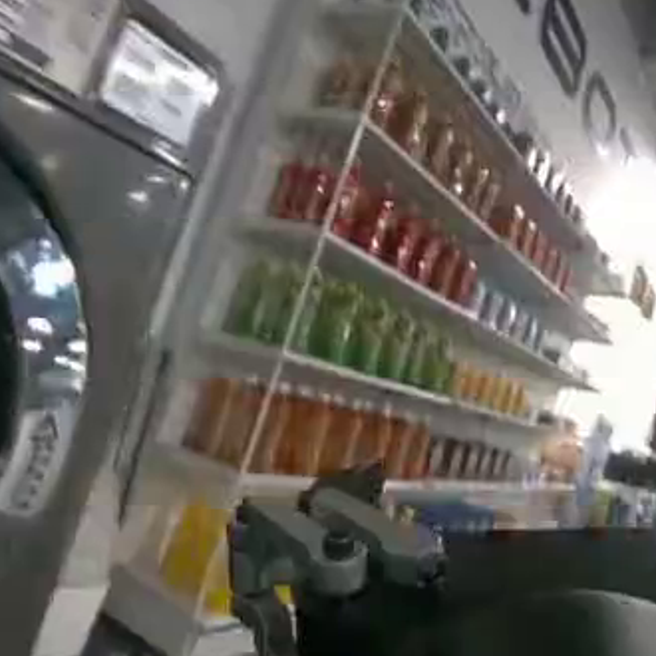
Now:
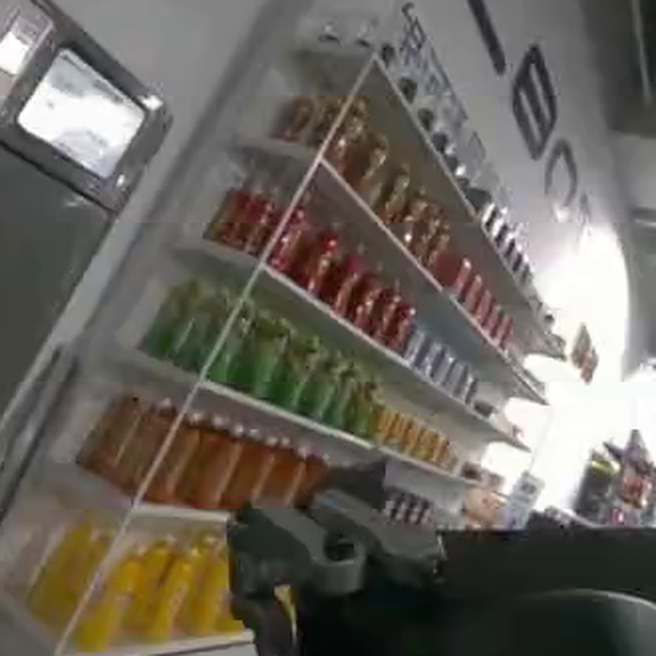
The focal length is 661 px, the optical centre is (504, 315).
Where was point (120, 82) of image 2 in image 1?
[185, 49]
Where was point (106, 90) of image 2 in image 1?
[173, 58]
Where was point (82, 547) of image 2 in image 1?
[200, 521]
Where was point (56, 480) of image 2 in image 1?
[167, 461]
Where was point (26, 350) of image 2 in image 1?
[140, 322]
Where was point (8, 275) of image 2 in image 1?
[115, 250]
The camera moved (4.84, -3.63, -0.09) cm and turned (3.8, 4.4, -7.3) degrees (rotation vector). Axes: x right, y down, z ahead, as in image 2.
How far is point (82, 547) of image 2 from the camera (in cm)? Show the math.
Match in image 1: (200, 521)
Lens distortion: too large to triangulate
Depth by eye ≈ 152.4 cm
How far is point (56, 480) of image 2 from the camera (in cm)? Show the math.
Match in image 1: (167, 461)
Lens distortion: too large to triangulate
Depth by eye ≈ 155.8 cm
